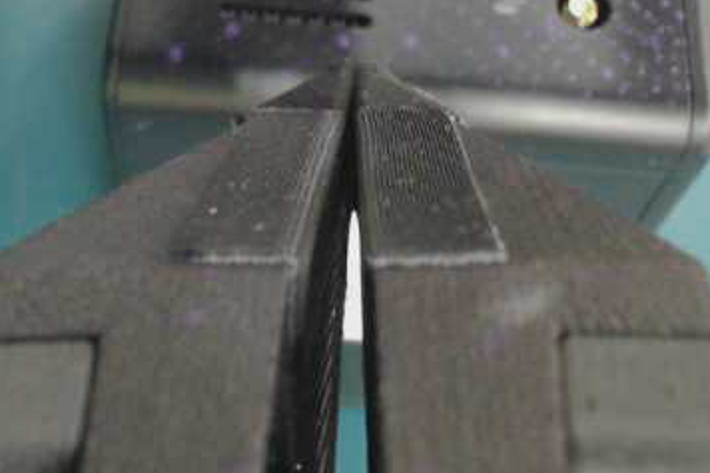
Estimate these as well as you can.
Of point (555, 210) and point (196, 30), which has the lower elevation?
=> point (196, 30)
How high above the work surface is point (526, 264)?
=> 32.2 cm
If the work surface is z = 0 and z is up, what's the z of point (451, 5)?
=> 19.3 cm
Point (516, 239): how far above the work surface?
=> 31.8 cm
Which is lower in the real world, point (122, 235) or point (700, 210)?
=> point (700, 210)
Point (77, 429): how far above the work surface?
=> 32.4 cm
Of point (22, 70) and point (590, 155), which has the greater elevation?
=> point (590, 155)
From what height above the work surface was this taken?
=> 39.1 cm
